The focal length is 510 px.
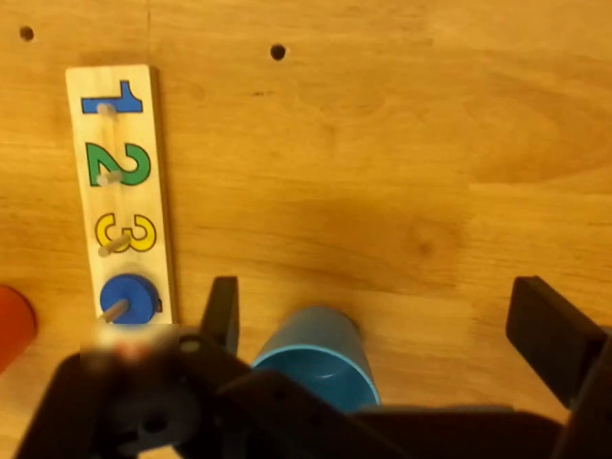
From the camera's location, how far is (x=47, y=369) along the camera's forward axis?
1.228 ft

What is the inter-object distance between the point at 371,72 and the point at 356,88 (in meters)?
0.013

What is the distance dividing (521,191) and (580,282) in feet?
0.231

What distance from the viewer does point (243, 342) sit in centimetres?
35.4

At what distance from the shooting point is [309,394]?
9.1 cm

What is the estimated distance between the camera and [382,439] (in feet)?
0.253

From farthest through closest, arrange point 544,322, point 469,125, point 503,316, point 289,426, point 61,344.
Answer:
point 61,344
point 503,316
point 469,125
point 544,322
point 289,426

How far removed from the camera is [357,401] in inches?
12.67

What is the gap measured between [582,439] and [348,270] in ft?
0.847

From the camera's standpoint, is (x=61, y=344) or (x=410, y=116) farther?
(x=61, y=344)

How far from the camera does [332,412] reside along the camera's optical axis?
0.086 m

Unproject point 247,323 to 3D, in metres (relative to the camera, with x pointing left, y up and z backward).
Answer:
(0.041, -0.066, -0.351)

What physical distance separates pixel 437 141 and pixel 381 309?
11.4cm

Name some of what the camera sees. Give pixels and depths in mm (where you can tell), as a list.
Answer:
- blue cup (319, 347): 263 mm
- wooden peg board (120, 194): 325 mm
- blue ring (130, 298)

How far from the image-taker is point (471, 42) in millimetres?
298

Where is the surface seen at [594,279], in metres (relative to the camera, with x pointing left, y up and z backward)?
(-0.180, -0.031, -0.323)

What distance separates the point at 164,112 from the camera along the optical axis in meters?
0.322

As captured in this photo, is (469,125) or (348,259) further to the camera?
(348,259)
